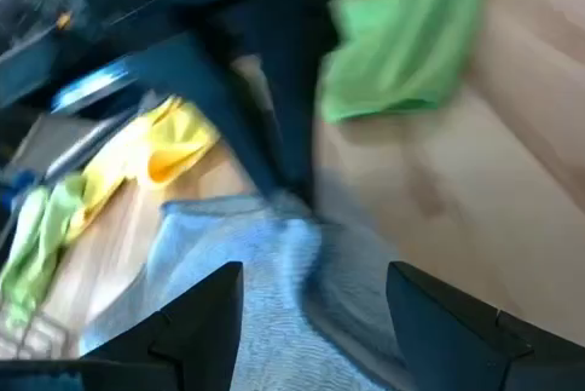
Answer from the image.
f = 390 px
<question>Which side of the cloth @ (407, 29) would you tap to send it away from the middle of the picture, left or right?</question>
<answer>Left.</answer>
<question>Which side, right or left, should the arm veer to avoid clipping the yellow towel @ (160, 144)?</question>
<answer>Right.</answer>
